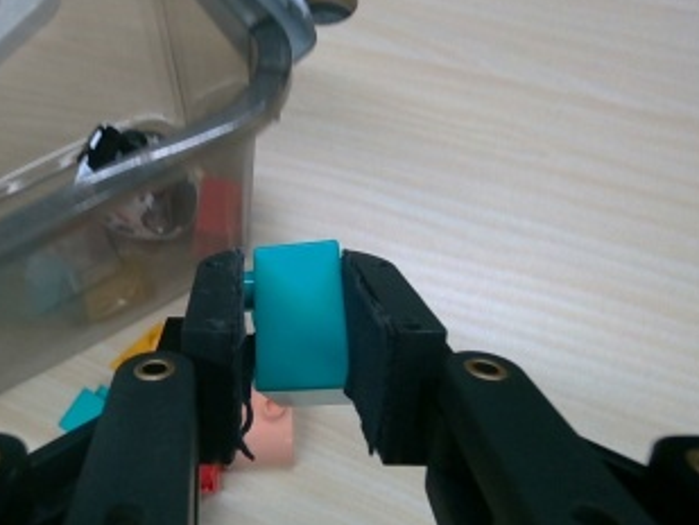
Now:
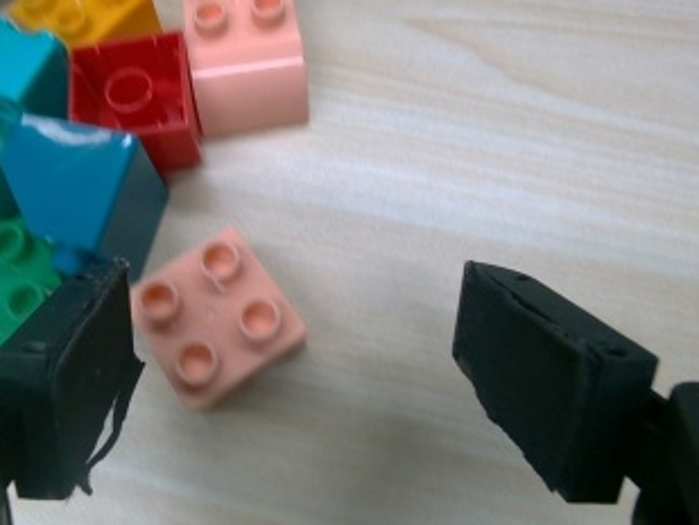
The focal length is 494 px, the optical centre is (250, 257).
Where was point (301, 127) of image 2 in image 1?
[290, 469]
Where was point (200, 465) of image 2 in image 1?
out of view
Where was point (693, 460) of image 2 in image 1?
on the gripper
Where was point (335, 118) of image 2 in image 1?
[313, 466]
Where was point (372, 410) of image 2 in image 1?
out of view
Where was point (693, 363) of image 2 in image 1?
out of view
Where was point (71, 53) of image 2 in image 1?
hidden
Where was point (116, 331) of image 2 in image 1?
on the gripper
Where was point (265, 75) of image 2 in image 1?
[267, 452]
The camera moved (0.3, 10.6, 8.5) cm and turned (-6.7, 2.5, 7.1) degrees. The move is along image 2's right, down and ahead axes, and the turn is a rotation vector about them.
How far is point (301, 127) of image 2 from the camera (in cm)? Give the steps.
Same point in image 1: (290, 469)
Lens distortion: small
Without the rotation = (290, 469) rotated by (6.7, -2.5, -7.1) degrees = (288, 398)
Parallax in y = 398 - 127 = 271 px
Pixels from centre = 398 - 257 = 141 px
Depth = (focal length × move down - pixels from centre × move ahead) / parallax = (494 × 10.6 - 141 × 8.5) / 271 = (5236.4 - 1198.5) / 271 = 4037.9 / 271 = 14.9 cm
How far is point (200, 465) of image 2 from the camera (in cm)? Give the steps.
Same point in image 1: out of view, so can't triangulate
Estimated depth ≈ 12.1 cm
